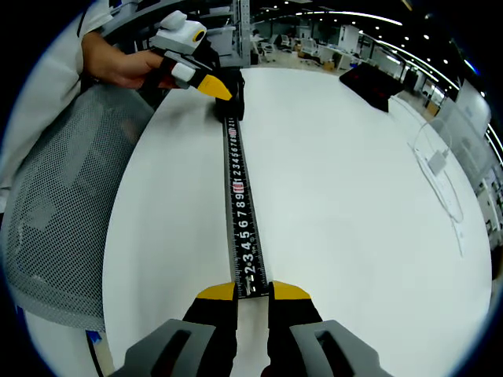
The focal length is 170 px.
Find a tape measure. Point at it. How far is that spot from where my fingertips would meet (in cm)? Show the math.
Where the fingertips would meet: at (259, 275), depth ≈ 12.5 cm
Tape measure: at (250, 280), depth ≈ 11.4 cm
Forward = object depth - fingertip depth = 11.4 - 12.5 = -1.1 cm
Right of the fingertips ≈ -0.7 cm
Down from the fingertips ≈ -0.2 cm
Distance = √(forward² + right² + down²) = √((-1.1)² + (-0.7)² + (-0.2)²) = 1.3 cm
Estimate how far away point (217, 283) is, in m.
0.126
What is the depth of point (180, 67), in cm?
16.2
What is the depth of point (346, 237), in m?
0.147
